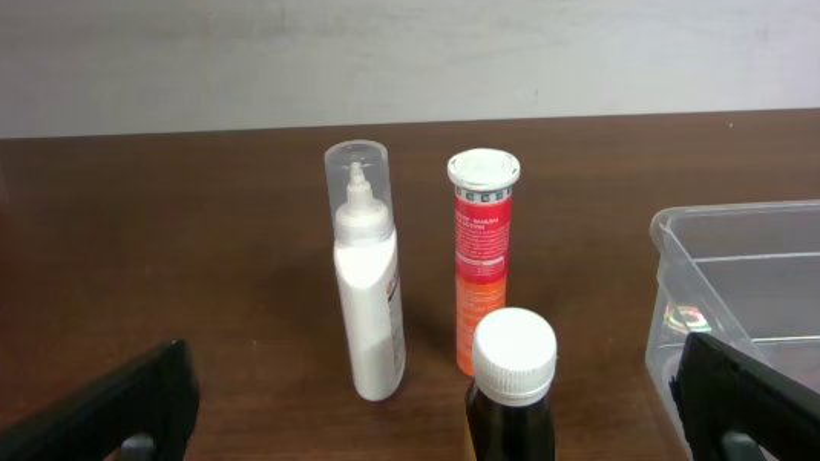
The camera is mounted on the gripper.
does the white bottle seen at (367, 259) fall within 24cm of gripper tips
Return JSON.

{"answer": true}

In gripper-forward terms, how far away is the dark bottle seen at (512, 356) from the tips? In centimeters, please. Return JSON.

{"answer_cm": 5.8}

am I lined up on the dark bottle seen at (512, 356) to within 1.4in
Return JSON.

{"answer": false}

